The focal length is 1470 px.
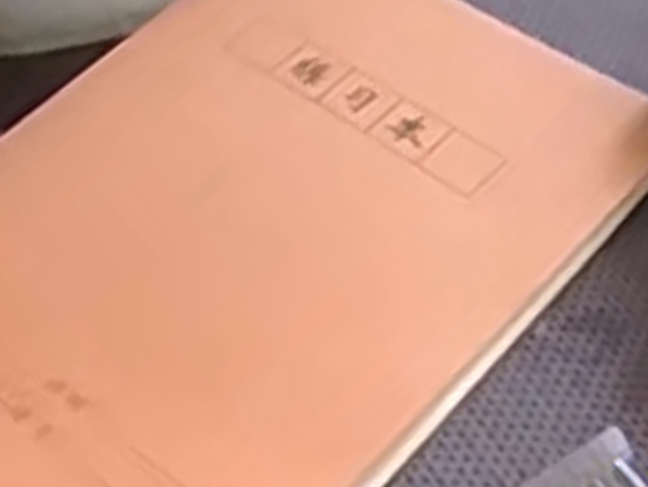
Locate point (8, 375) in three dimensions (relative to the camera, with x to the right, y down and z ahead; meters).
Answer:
(-0.072, 0.030, 0.331)

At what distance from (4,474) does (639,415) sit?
146 millimetres

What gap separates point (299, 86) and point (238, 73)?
17 mm

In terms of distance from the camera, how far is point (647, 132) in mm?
384

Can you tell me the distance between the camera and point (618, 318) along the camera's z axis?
14.38 inches

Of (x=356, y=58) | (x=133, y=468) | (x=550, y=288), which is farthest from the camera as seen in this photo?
(x=356, y=58)

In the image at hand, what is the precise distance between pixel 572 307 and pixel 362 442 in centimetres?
7.4

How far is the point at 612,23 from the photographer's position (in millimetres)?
441

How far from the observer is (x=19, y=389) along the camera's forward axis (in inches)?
12.96

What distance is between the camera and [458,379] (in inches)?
13.50

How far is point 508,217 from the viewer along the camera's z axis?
36.9 cm

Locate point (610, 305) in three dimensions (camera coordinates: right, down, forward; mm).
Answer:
(70, 15, 368)

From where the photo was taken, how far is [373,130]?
1.272ft

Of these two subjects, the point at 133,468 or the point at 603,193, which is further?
the point at 603,193

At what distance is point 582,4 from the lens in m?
0.45

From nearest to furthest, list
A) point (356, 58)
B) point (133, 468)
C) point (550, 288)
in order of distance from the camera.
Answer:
point (133, 468)
point (550, 288)
point (356, 58)

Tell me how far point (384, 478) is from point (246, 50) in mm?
135

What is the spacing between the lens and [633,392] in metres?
0.35

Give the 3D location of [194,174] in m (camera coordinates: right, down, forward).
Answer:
(-0.033, -0.018, 0.377)

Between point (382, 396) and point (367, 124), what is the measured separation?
88 mm

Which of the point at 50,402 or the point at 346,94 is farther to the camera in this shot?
the point at 346,94

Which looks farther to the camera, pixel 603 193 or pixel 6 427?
pixel 603 193

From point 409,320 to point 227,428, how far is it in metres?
0.05
